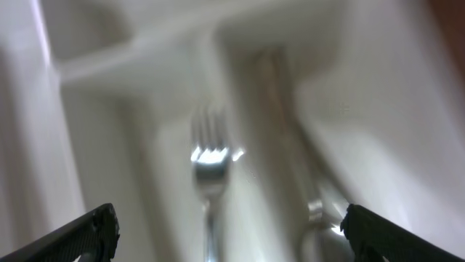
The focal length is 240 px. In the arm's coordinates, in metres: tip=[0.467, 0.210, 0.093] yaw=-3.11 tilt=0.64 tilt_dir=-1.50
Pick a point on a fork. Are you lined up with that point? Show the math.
Fork: pixel (211, 152)
Spot straight below the gripper: (233, 199)
Offset right in the picture ~ -0.018 m
Offset up in the picture ~ 0.036 m
Picture right, in the arm's axes = (cos(yaw), sin(yaw)) = (cos(-3.11), sin(-3.11)) = (-1.000, -0.032)
Picture up, in the arm's axes = (-sin(yaw), cos(yaw)) = (0.032, -1.000)
Move = offset right * picture right + offset up * picture up = -0.018 * (-1.000, -0.032) + 0.036 * (0.032, -1.000) = (0.019, -0.035) m
Goal = tip + move = (0.467, 0.210) + (0.019, -0.035) = (0.486, 0.175) m
Length of the move = sqrt(0.019**2 + (-0.035)**2) = 0.040 m
Lined up (within 0.02 m)? 0.040 >= 0.02, so no
